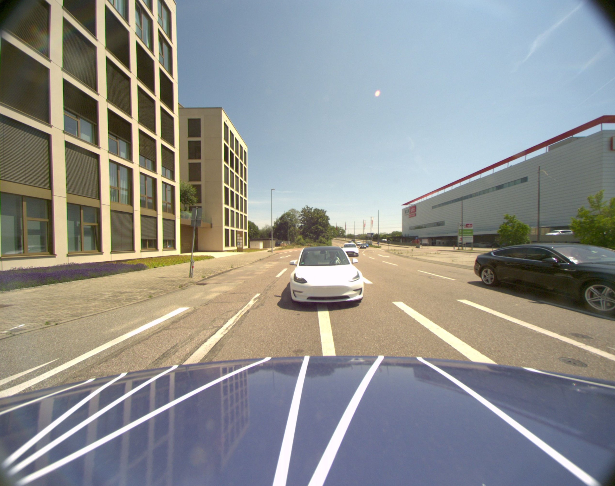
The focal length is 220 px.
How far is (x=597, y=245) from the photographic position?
82.3 ft

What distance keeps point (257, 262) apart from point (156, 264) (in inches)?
307

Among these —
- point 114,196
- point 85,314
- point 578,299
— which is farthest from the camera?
point 114,196

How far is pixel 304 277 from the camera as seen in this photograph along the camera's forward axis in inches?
219

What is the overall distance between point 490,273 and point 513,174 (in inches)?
3714

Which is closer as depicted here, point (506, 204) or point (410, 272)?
point (410, 272)

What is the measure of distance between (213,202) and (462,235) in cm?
4903

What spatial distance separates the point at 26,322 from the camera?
16.5ft

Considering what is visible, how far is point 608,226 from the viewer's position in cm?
2406

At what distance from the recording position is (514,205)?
7314 centimetres

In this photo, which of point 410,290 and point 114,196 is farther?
point 114,196

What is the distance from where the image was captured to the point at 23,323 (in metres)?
5.01

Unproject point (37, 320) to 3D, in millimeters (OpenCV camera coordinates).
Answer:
(-6431, 1865, 5189)

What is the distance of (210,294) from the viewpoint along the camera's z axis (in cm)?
781

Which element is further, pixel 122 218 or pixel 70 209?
pixel 122 218

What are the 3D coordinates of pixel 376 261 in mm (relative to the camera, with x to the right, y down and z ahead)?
(5847, 1568, 18445)

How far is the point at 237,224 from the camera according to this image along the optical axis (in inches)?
1663

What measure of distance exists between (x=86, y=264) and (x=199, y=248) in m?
21.9

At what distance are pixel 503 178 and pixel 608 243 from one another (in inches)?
2634

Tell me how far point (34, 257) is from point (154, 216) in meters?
9.09

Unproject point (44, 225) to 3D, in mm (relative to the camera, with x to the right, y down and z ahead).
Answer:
(-14359, -935, 11988)

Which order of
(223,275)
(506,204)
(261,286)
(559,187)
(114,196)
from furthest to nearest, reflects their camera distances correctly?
1. (506,204)
2. (559,187)
3. (114,196)
4. (223,275)
5. (261,286)

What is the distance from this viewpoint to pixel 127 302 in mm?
6968
